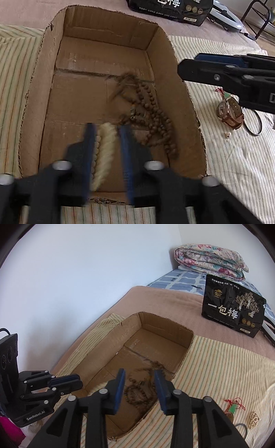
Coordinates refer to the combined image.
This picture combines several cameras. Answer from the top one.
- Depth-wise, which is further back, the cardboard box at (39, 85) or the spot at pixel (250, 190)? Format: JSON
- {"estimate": "spot at pixel (250, 190)"}
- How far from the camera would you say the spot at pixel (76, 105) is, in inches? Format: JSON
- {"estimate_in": 9.0}
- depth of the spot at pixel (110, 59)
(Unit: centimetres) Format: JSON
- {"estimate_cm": 29.0}
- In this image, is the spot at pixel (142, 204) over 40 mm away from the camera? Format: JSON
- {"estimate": true}
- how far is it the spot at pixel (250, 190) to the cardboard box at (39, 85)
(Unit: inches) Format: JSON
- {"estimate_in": 13.8}
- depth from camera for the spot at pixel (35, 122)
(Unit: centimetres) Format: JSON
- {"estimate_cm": 16.8}
